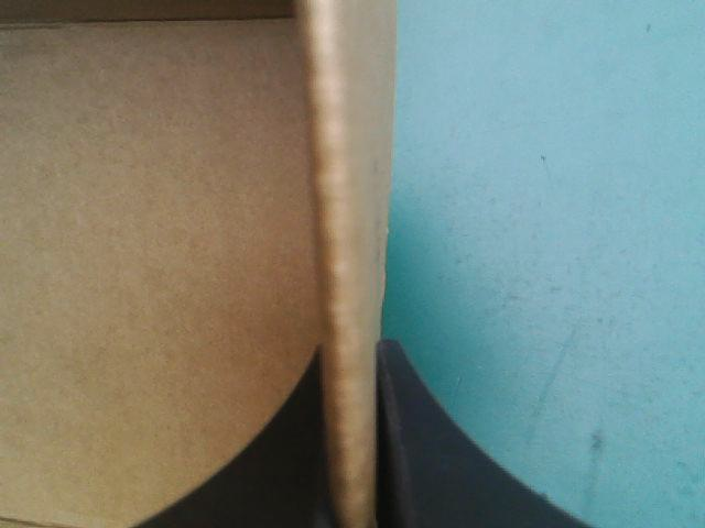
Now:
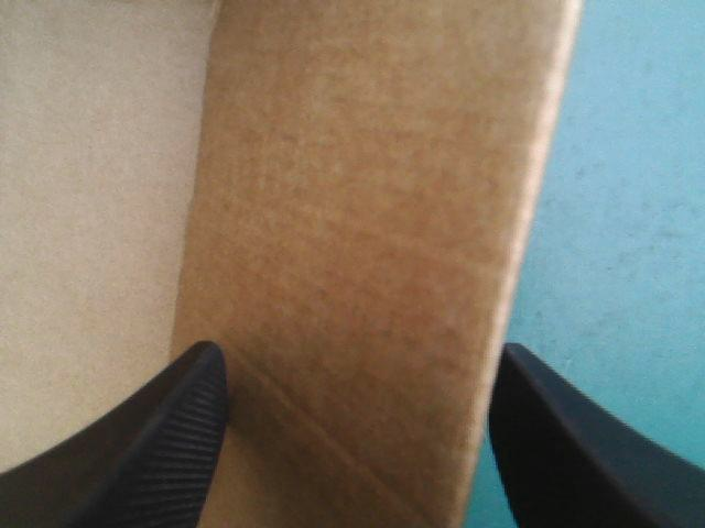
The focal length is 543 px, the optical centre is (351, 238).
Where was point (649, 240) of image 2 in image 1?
[501, 299]
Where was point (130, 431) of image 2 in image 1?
on the gripper
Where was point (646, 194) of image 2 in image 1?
[496, 272]
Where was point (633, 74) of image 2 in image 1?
[484, 205]
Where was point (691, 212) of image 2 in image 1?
[524, 283]
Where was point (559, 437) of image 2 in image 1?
on the gripper
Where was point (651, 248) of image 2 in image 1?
[503, 304]
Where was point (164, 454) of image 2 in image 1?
on the gripper
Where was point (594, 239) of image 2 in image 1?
[468, 298]
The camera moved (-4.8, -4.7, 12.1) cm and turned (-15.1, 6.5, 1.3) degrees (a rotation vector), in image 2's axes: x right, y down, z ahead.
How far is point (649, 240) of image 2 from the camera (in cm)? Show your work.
In image 1: (501, 299)
Lens distortion: small
With the camera's turn undone = (501, 299) rotated by (15.1, -6.5, -1.3) degrees = (437, 152)
Disparity in x = 437 - 649 = -212 px
Pixels from centre = 437 - 351 = 86 px
Depth = (focal length * move right - pixels from centre * move ahead) / disparity = (543 * (-4.8) - 86 * 12.1) / (-212) = (-2606.4 - 1040.6) / (-212) = -3647 / (-212) = 17.2 cm
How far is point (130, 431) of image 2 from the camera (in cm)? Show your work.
In image 1: it moves with the camera, so can't triangulate
Estimated depth ≈ 8.2 cm
